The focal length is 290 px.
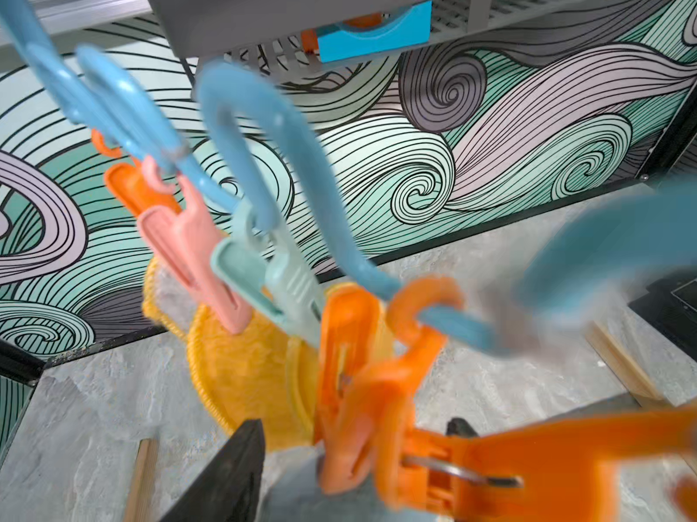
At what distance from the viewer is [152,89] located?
311mm

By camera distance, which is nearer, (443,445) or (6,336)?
(443,445)

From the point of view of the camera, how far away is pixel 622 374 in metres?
0.352

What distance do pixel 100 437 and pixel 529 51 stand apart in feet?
2.492

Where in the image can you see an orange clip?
(345, 343)

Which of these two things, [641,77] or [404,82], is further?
[641,77]

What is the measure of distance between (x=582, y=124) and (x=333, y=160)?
0.427 metres

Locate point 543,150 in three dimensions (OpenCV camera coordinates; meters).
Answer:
(0.337, -0.179, 0.506)

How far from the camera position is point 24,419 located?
0.430 metres

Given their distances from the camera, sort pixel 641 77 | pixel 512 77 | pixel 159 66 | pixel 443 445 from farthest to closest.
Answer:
pixel 641 77, pixel 512 77, pixel 159 66, pixel 443 445

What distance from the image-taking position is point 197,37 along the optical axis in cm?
17.2

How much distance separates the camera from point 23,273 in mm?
404

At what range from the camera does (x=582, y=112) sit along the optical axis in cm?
47.5

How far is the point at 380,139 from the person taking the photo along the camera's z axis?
0.422 meters

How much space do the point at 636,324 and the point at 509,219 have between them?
249 millimetres

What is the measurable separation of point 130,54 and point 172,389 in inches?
15.46

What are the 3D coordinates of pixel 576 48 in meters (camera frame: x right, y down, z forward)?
(0.316, -0.276, 0.407)

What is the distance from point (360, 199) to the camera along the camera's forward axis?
47.7cm
